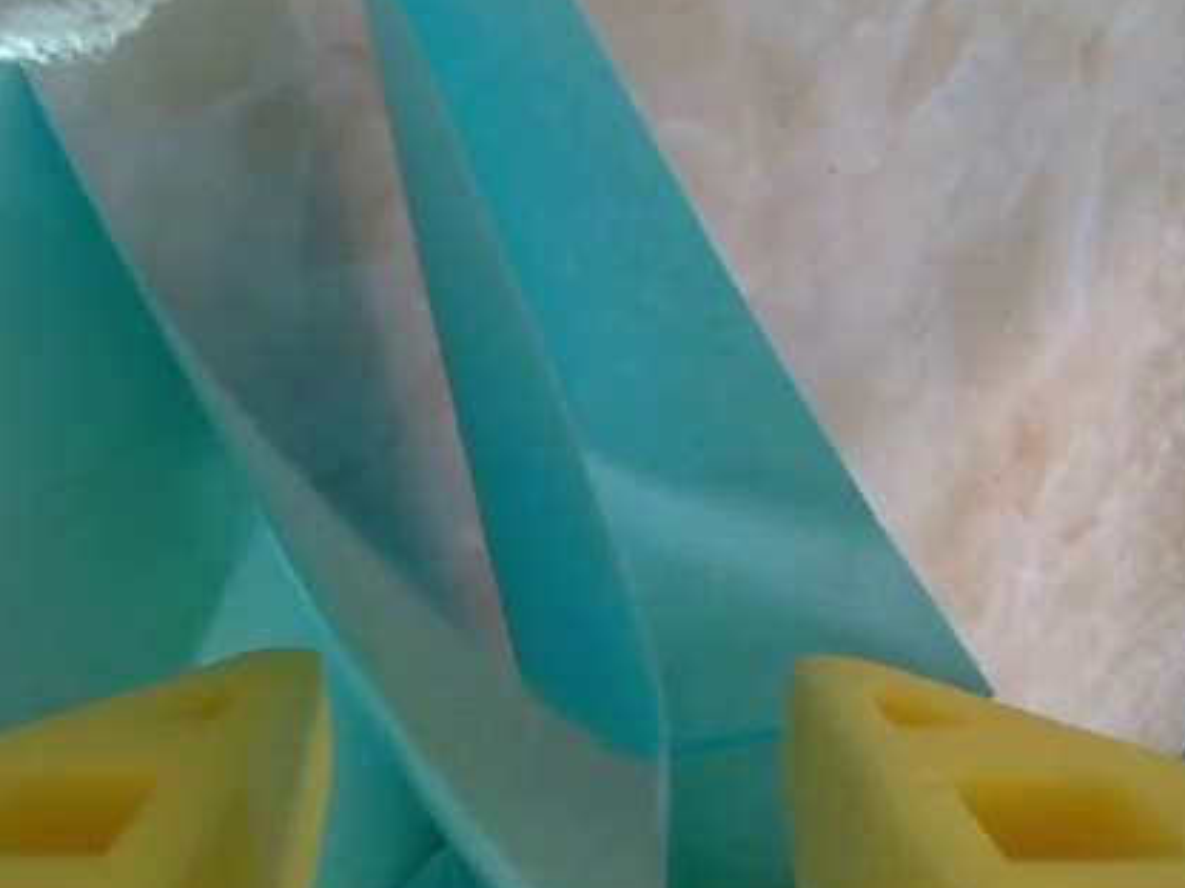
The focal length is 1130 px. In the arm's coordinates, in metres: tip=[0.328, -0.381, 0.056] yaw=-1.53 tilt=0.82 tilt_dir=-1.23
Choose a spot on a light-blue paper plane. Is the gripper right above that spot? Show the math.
Light-blue paper plane: pixel (84, 527)
Spot straight below the gripper: (325, 571)
Error right in the image ≈ -0.024 m
Error up in the image ≈ 0.011 m
Image right, in the arm's axes = (cos(yaw), sin(yaw)) = (cos(-1.53), sin(-1.53)) = (0.041, -0.999)
Image up, in the arm's axes = (-sin(yaw), cos(yaw)) = (0.999, 0.041)
Move = error right × image right + error up × image up = -0.024 × (0.041, -0.999) + 0.011 × (0.999, 0.041) = (0.010, 0.024) m
New position = tip + move = (0.328, -0.381) + (0.010, 0.024) = (0.338, -0.357) m
Length of the move = √(0.010² + 0.024²) = 0.026 m
Lined up (within 0.02 m)? 0.026 ≥ 0.02, so no
